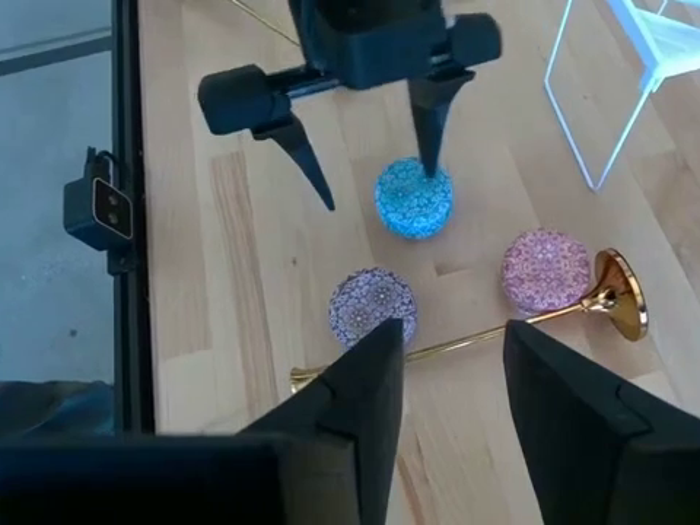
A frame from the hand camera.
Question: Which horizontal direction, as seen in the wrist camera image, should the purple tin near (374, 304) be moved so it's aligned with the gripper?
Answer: right

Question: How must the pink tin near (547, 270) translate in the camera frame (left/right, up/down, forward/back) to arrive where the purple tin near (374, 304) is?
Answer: 12.4 centimeters to the left, 2.4 centimeters down and 0.0 centimeters forward

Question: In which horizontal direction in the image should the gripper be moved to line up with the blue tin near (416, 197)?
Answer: left

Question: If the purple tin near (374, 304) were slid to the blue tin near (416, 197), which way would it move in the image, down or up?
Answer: up

